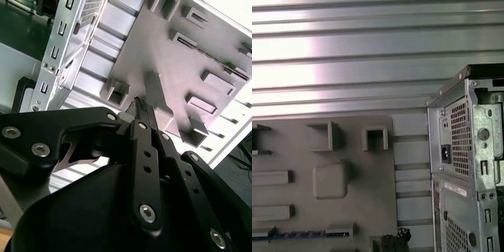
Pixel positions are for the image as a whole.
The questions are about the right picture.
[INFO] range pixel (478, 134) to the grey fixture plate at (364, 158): 190 millimetres.
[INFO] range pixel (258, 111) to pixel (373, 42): 190 millimetres.
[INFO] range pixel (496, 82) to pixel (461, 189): 99 millimetres.
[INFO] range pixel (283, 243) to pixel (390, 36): 328 millimetres.
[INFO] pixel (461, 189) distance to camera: 244 millimetres.
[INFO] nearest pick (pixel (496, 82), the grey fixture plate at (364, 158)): Pixel (496, 82).
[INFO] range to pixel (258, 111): 379 millimetres.
